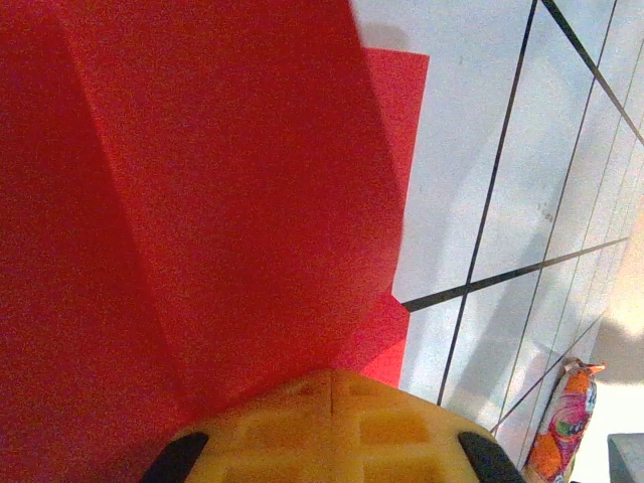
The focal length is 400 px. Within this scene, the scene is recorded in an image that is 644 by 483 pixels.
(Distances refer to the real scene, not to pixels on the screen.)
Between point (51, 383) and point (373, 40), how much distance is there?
0.08m

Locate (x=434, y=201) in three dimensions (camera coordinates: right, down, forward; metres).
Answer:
(0.032, -0.012, 0.110)

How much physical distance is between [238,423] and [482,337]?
135 mm

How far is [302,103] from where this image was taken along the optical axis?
68mm

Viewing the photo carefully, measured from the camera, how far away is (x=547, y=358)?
302mm

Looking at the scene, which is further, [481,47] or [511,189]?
[511,189]

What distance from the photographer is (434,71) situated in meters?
0.09

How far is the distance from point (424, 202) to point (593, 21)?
0.14m

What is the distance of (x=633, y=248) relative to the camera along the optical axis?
0.55 m

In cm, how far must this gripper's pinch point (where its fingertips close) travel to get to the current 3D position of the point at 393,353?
2.7

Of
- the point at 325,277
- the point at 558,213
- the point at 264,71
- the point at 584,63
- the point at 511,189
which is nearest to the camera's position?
the point at 264,71

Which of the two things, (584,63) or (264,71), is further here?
(584,63)

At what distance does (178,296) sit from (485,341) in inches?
6.13

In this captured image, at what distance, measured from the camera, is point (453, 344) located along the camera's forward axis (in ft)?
0.49

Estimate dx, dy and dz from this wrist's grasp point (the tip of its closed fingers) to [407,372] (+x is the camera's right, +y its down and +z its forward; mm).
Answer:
(26, 7, 33)

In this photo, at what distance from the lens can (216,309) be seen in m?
0.07

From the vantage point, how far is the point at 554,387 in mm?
367

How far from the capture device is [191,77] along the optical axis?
2.09 inches

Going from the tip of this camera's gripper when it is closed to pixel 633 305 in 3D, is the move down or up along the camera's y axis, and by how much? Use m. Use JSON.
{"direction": "down", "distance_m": 0.053}

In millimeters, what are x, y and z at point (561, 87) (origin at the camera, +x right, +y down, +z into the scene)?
(101, -66, 165)

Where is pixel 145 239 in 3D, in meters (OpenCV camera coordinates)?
(-0.024, -0.001, 0.054)

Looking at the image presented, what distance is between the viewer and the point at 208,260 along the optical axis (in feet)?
0.20

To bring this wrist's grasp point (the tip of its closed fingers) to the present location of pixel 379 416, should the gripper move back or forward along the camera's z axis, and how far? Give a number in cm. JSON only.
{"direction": "back", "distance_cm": 2.3}

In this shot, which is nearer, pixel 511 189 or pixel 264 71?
pixel 264 71

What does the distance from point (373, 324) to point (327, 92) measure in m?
0.06

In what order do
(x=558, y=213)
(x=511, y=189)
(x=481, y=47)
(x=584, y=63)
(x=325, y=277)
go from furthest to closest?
(x=558, y=213), (x=584, y=63), (x=511, y=189), (x=481, y=47), (x=325, y=277)

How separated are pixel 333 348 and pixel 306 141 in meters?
0.05
